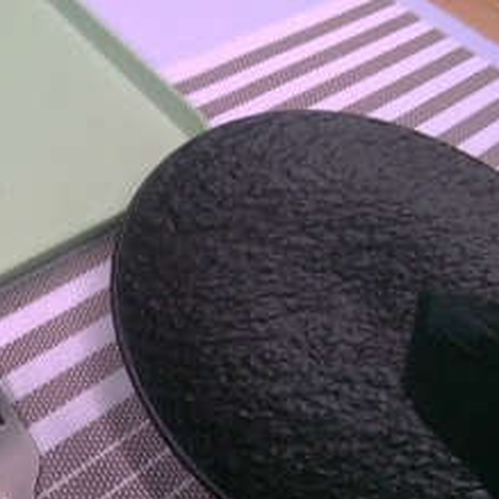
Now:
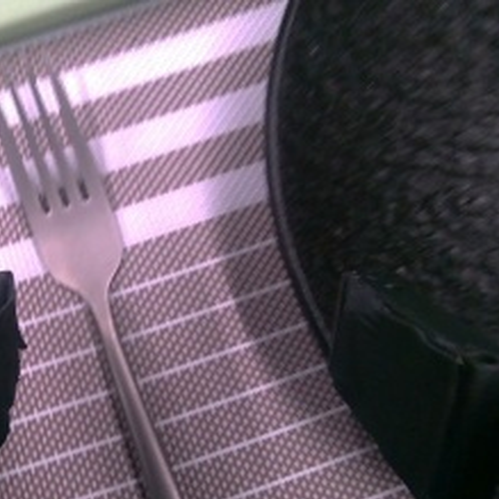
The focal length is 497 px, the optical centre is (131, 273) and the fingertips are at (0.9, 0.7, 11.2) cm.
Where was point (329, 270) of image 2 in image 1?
[188, 426]
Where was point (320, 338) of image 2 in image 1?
[202, 483]
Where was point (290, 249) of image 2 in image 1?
[157, 419]
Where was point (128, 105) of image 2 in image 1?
[22, 348]
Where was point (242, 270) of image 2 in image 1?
[135, 446]
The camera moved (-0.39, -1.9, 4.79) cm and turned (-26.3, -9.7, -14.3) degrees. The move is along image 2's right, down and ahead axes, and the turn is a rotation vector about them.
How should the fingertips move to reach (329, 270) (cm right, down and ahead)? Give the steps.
Match in image 1: (188, 426)
Lens distortion: small
With the camera's turn undone = (188, 426) rotated by (26.3, 9.7, 14.3) degrees = (261, 215)
Disparity in x = 261 - 329 = -68 px
Pixels from centre = 261 - 131 = 130 px
Depth = (focal length * move right - pixels from centre * move ahead) / disparity = (497 * (-0.39) - 130 * 4.79) / (-68) = (-193.83 - 622.7) / (-68) = -816.53 / (-68) = 12.0 cm
Right of the camera = (x - centre x) * depth / focal length = (329 - 131) * 12.0 / 497 = 4.8 cm
Down from the camera = (y - centre y) * depth / focal length = (270 - 273) * 12.0 / 497 = -0.1 cm
From the fingertips = (right, down, depth) - fingertips = (4.8, -0.1, 12.0) - (0.9, 0.7, 11.2) = (3.9, -0.8, 0.8) cm
Between the fingers? maybe
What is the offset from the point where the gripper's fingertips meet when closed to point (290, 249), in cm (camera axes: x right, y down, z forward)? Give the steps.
Match in image 1: (157, 419)
Lens distortion: small
With the camera's turn undone = (157, 419) rotated by (26.3, 9.7, 14.3) degrees = (233, 201)
Disparity in x = 233 - 290 = -57 px
Pixels from centre = 233 - 131 = 102 px
Depth = (focal length * move right - pixels from centre * move ahead) / disparity = (497 * (-0.39) - 102 * 4.79) / (-57) = (-193.83 - 488.58) / (-57) = -682.41 / (-57) = 12.0 cm
Right of the camera = (x - centre x) * depth / focal length = (290 - 131) * 12.0 / 497 = 3.8 cm
Down from the camera = (y - centre y) * depth / focal length = (249 - 273) * 12.0 / 497 = -0.6 cm
From the fingertips = (right, down, depth) - fingertips = (3.8, -0.6, 12.0) - (0.9, 0.7, 11.2) = (2.9, -1.3, 0.8) cm
Between the fingers? maybe
